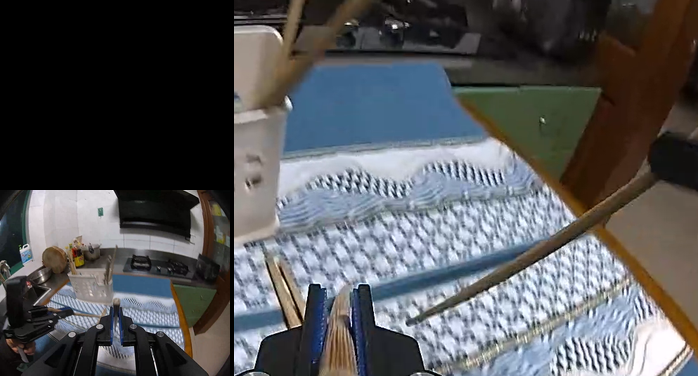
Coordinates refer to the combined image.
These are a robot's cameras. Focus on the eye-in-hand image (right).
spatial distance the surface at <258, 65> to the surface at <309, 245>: 13.9 cm
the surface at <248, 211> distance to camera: 27.6 cm
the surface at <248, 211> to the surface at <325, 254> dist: 6.6 cm
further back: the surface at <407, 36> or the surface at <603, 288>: The surface at <407, 36>
